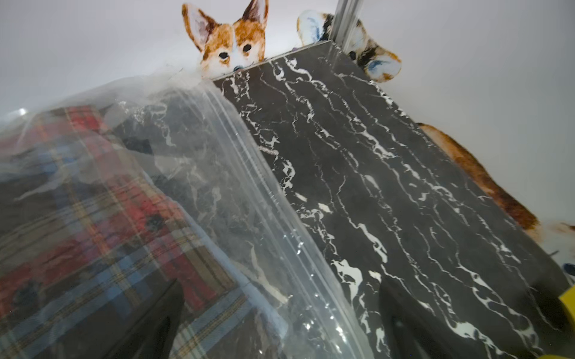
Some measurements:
**Question:** Could you check which is nearer to the camera, the surface at (472, 245) or the surface at (307, 67)?
1) the surface at (472, 245)
2) the surface at (307, 67)
**Answer:** 1

**Question:** Not the pixel distance, the real one: how far is the surface at (67, 110) from the surface at (307, 67)?
1) 11 cm
2) 16 cm
3) 25 cm
4) 39 cm
**Answer:** 4

**Question:** From the camera's point of view, how much farther is the surface at (226, 73) than the surface at (67, 110)?
1) 9 cm
2) 28 cm
3) 16 cm
4) 5 cm
**Answer:** 1

**Question:** The surface at (163, 345) and the surface at (380, 89): which one is nearer to the camera?
1) the surface at (163, 345)
2) the surface at (380, 89)
**Answer:** 1

**Question:** What's the z-distance of the surface at (99, 52) from the camera?
1) 26 cm
2) 57 cm
3) 12 cm
**Answer:** 1

**Question:** From the surface at (99, 52), how far is the surface at (163, 345)?
1) 16 cm
2) 34 cm
3) 8 cm
**Answer:** 2

